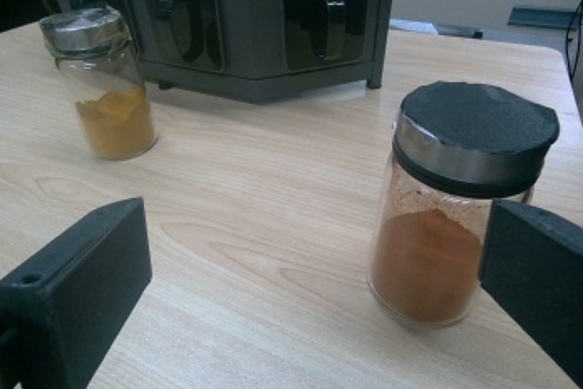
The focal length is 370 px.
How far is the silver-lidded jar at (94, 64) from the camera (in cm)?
30.3
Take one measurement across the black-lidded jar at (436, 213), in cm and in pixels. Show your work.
Actual size ≈ 12.4 cm
Opposite edges: (393, 308), (494, 87)
Size in pixels = √((494 - 393)² + (308 - 87)²) = 243 px
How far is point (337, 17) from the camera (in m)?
0.346
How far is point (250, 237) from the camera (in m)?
0.263
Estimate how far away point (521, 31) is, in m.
1.383
